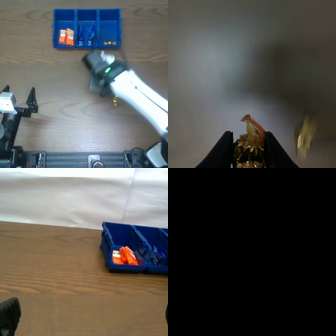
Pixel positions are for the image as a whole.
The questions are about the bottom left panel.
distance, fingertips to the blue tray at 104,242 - 35.7 cm
